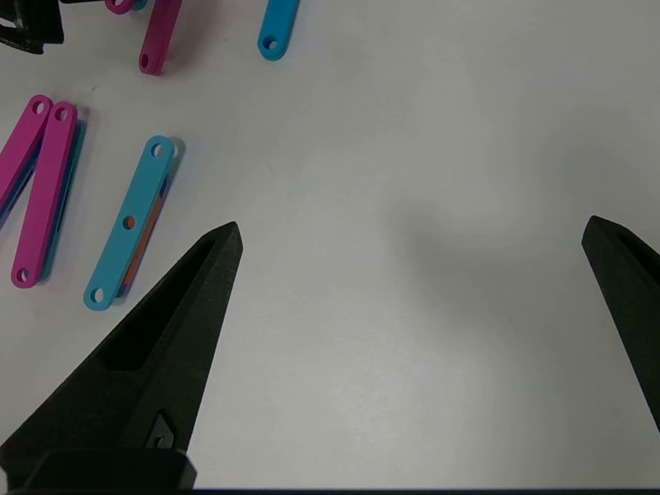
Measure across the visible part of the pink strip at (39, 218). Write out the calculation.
True size ≈ 12.9 cm
Opposite edges: (23, 287), (66, 102)
Size in pixels = sqrt((66 - 23)^2 + (287 - 102)^2) = 190 px
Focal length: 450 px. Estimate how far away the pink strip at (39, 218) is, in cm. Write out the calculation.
Depth = focal length * true size / size in pixels = 450 * 12.9 / 190 = 30.6 cm
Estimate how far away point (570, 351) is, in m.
0.24
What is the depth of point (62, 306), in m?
0.30
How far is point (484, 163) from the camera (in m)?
0.26
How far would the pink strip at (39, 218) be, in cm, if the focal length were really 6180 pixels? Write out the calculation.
Depth = focal length * true size / size in pixels = 6180 * 12.9 / 190 = 419.6 cm
